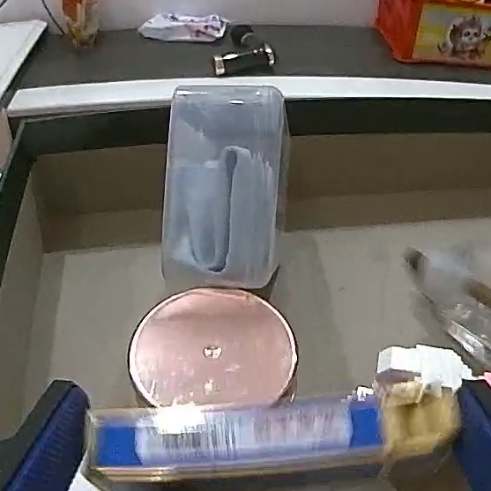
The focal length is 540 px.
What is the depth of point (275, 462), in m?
0.100
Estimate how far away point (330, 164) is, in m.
0.255
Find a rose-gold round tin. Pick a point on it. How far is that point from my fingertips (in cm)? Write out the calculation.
Where the fingertips would meet: pixel (263, 382), depth ≈ 13.1 cm
Rose-gold round tin: pixel (206, 346), depth ≈ 14.1 cm
Ahead = object depth - fingertip depth = 14.1 - 13.1 = 1.0 cm
Right of the fingertips ≈ -1.5 cm
Down from the fingertips ≈ -0.7 cm
Straight-line distance = sqrt(ahead^2 + right^2 + down^2) = sqrt(1.0^2 + (-1.5)^2 + (-0.7)^2) = 1.9 cm
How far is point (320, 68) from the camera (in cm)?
106.3
